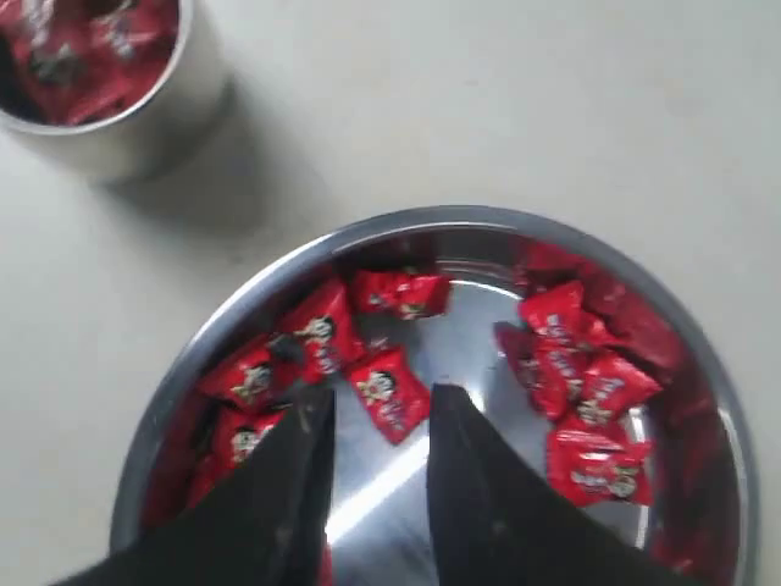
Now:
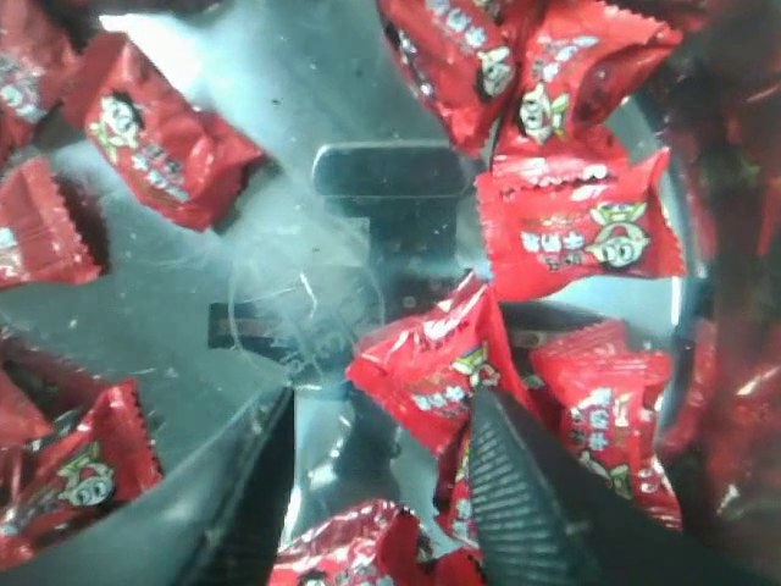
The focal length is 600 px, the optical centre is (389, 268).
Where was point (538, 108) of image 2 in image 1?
[592, 410]
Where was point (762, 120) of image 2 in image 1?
[691, 434]
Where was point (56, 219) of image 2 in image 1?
hidden
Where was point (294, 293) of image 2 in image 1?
hidden
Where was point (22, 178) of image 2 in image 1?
hidden
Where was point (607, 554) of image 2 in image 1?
on the gripper
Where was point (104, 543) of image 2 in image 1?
on the gripper
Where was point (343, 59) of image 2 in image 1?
[484, 358]
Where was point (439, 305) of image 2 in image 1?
hidden
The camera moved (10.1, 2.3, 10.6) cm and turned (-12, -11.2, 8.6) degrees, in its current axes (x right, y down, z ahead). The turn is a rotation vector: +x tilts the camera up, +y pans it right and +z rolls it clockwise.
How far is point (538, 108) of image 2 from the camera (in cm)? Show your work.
Match in image 1: (592, 410)
Lens distortion: small
Without the rotation = (592, 410) rotated by (12, 11.2, -8.6) degrees = (739, 246)
Parallax in x = 739 - 538 = 201 px
Pixels from centre = 739 - 389 = 350 px
Depth = (focal length · move right - pixels from centre · move ahead) / parallax = (600 · 10.1 - 350 · 10.6) / 201 = (6060 - 3710) / 201 = 2350 / 201 = 11.7 cm
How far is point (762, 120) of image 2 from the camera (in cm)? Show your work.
Match in image 1: (691, 434)
Lens distortion: small
Without the rotation = (691, 434) rotated by (12, 11.2, -8.6) degrees = (859, 257)
Parallax in y = 257 - 120 = 137 px
Pixels from centre = 257 - 268 = -11 px
Depth = (focal length · move down - pixels from centre · move ahead) / parallax = (600 · 2.3 - (-11) · 10.6) / 137 = (1380 - (-116.6)) / 137 = 1496.6 / 137 = 10.9 cm
